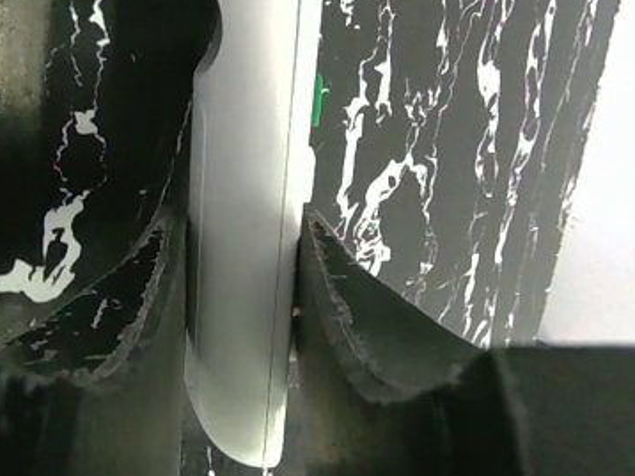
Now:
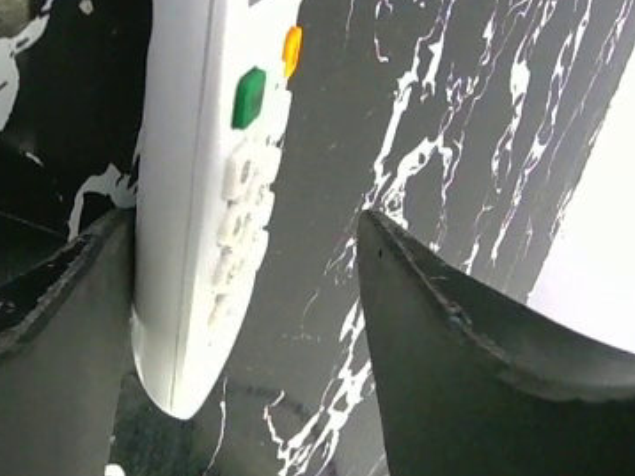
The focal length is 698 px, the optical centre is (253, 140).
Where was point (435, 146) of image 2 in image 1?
[405, 166]
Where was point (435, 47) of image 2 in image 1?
[382, 66]
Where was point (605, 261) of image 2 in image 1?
[622, 245]
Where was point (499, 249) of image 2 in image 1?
[502, 253]
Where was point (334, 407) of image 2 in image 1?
hidden
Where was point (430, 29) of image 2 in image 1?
[372, 50]
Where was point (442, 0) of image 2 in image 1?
[380, 18]
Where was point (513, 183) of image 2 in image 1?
[504, 185]
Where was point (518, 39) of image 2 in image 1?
[479, 41]
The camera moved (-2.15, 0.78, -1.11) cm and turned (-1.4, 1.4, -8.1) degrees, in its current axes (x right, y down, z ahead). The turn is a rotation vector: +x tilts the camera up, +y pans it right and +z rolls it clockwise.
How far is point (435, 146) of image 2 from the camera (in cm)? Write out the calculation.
Same point in image 1: (405, 166)
Lens distortion: small
Corrected for the turn = (405, 166) rotated by (1.4, -1.4, 8.1) degrees = (383, 169)
Shift in x = 383 - 435 = -52 px
Pixels from centre = 383 - 253 = 130 px
Depth = (focal length · move right - pixels from centre · move ahead) / shift = (698 · (-2.15) - 130 · (-1.11)) / (-52) = (-1500.7 - (-144.3)) / (-52) = -1356.4 / (-52) = 26.1 cm
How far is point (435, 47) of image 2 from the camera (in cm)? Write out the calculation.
Same point in image 1: (382, 66)
Lens distortion: small
Corrected for the turn = (382, 66) rotated by (1.4, -1.4, 8.1) degrees = (375, 67)
Shift in x = 375 - 435 = -60 px
Pixels from centre = 375 - 253 = 122 px
Depth = (focal length · move right - pixels from centre · move ahead) / shift = (698 · (-2.15) - 122 · (-1.11)) / (-60) = (-1500.7 - (-135.42)) / (-60) = -1365.28 / (-60) = 22.8 cm
